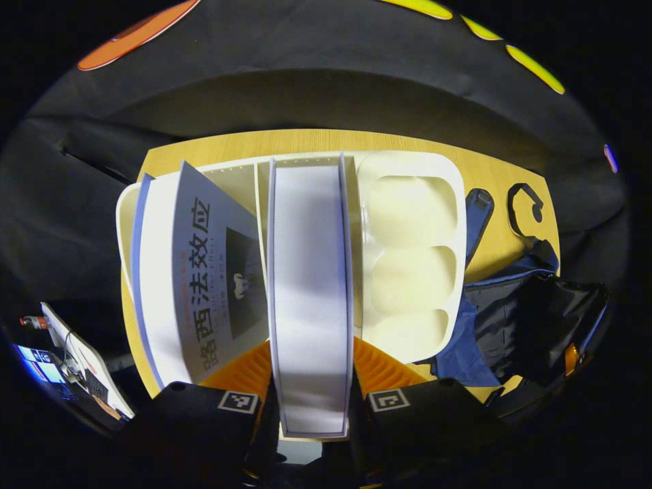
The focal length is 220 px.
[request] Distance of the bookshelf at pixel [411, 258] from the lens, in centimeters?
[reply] ~15.8 centimeters
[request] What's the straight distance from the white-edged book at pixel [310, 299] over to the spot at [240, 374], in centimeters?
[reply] ~5.8 centimeters
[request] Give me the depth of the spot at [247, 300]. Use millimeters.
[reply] ~174 millimeters
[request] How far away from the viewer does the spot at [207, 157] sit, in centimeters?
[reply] ~33.2 centimeters
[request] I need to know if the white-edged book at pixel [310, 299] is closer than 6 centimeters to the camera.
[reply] no
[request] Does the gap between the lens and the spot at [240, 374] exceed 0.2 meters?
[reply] no
